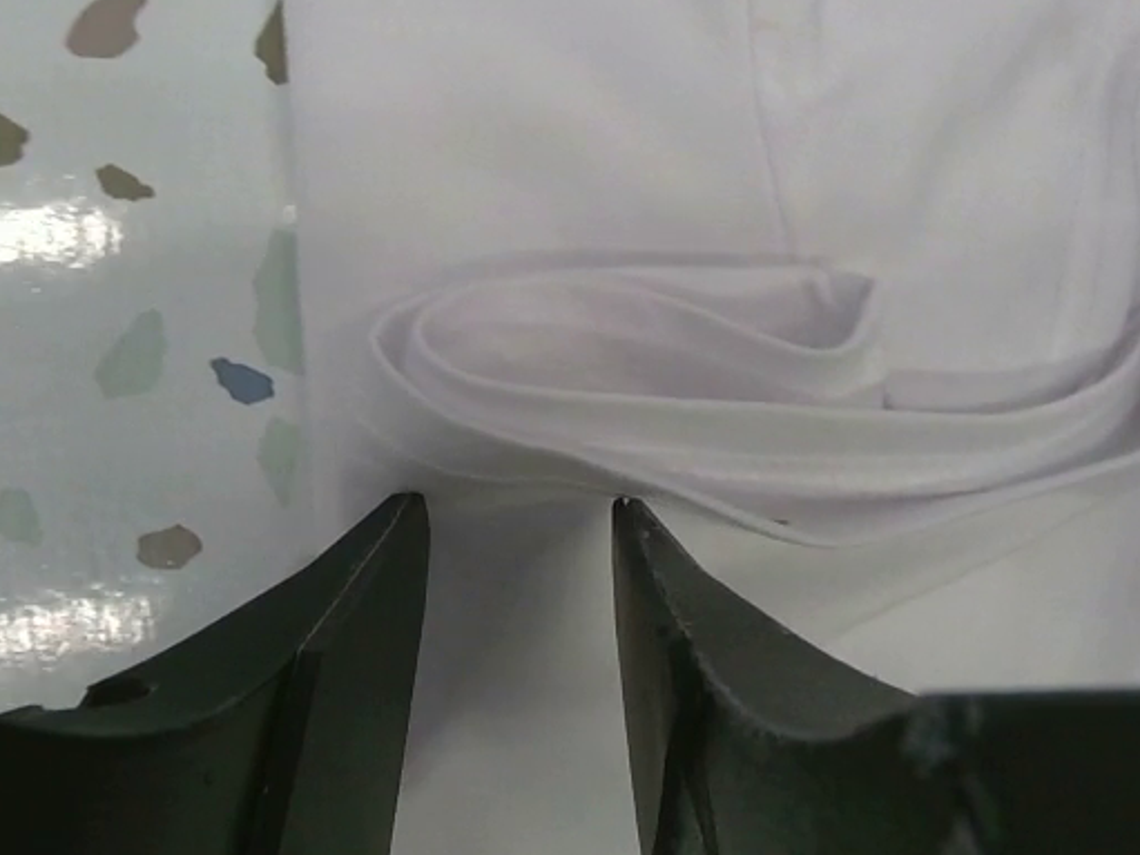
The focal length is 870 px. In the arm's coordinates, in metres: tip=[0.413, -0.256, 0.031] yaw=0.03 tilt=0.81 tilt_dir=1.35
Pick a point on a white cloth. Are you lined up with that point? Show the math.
White cloth: at (726, 197)
Spot straight below the gripper: (504, 503)
Error right in the image ≈ 0.041 m
Error up in the image ≈ 0.056 m
Image right, in the arm's axes = (cos(yaw), sin(yaw)) = (cos(0.03), sin(0.03)) = (1.000, 0.030)
Image up, in the arm's axes = (-sin(yaw), cos(yaw)) = (-0.030, 1.000)
Move = error right × image right + error up × image up = 0.041 × (1.000, 0.030) + 0.056 × (-0.030, 1.000) = (0.039, 0.057) m
Target = tip + move = (0.413, -0.256) + (0.039, 0.057) = (0.452, -0.199) m
Length of the move = √(0.039² + 0.057²) = 0.069 m
Lined up (within 0.02 m)? 0.069 ≥ 0.02, so no
